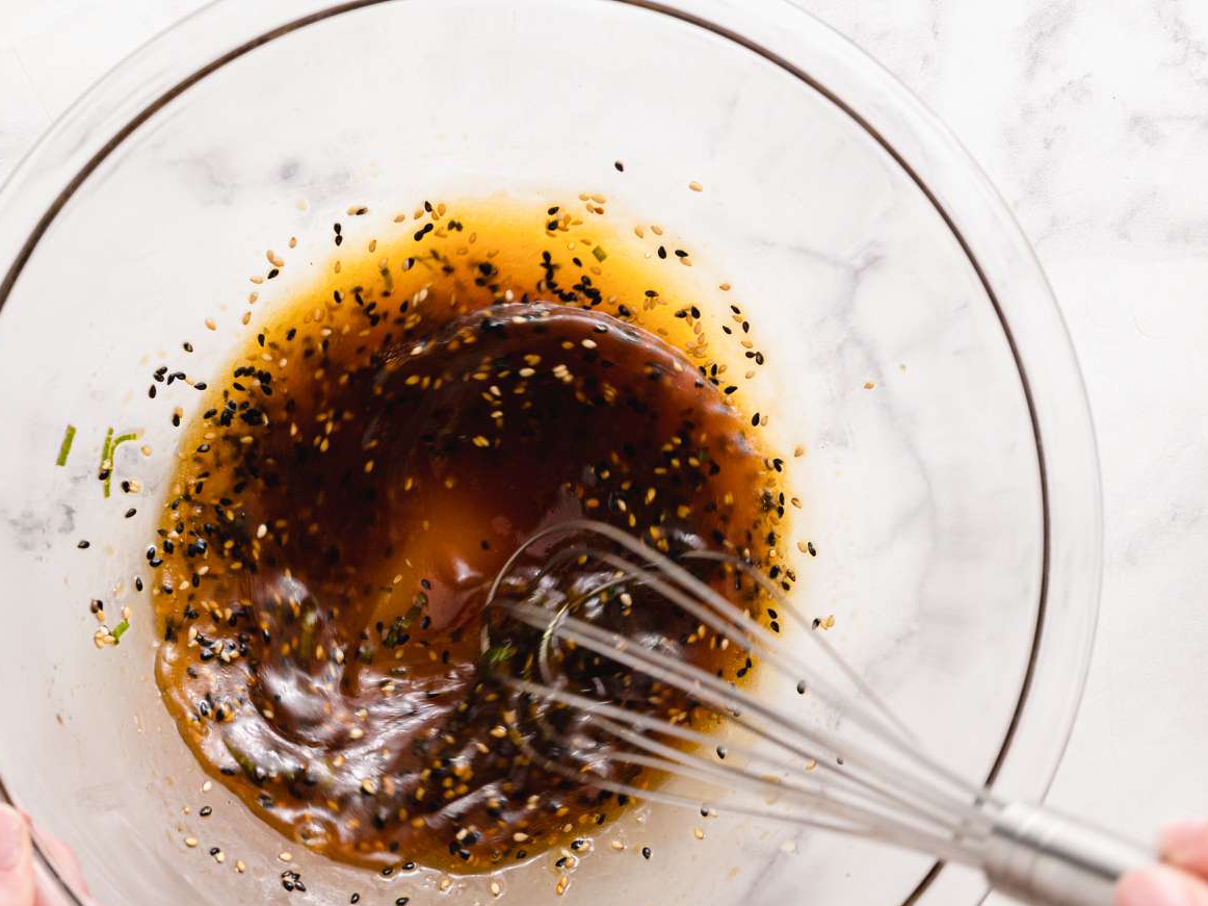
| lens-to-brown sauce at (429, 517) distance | 42.2 cm. |
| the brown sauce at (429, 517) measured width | 15.2 cm. |
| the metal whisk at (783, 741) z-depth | 37.7 cm. |
